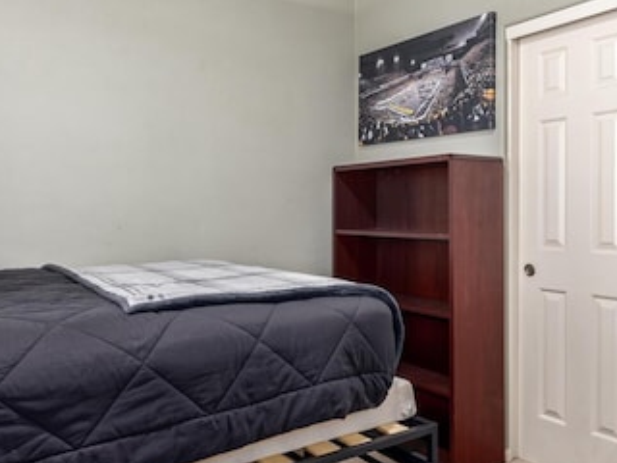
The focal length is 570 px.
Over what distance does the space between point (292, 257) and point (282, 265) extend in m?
0.08

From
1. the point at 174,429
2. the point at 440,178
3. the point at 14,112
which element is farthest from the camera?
the point at 440,178

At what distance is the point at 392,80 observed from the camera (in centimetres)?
318

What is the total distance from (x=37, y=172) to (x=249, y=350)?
1.60 meters

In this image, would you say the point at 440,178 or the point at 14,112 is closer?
the point at 14,112

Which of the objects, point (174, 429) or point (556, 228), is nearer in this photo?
point (174, 429)

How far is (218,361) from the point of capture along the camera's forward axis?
142 cm

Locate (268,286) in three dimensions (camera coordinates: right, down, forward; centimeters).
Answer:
(-13, 17, 178)

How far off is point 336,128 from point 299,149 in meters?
0.30

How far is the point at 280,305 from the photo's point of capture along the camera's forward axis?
162cm

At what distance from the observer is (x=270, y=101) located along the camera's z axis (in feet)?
10.4

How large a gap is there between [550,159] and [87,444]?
213 cm

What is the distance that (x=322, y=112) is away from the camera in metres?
3.37

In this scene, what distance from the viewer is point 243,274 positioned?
2.10 meters

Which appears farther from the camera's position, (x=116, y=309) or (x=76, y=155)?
(x=76, y=155)

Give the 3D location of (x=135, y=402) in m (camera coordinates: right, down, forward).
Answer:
(-0.39, 0.38, 1.30)

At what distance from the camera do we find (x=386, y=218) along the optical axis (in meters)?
3.30

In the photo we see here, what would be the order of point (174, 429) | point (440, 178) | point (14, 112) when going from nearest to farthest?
point (174, 429), point (14, 112), point (440, 178)

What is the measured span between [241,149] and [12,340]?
2016 mm

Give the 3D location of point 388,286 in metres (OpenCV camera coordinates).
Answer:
(0.45, 0.31, 3.23)

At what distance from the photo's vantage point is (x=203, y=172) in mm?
2975

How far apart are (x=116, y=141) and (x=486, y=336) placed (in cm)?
195

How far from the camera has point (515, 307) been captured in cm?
266
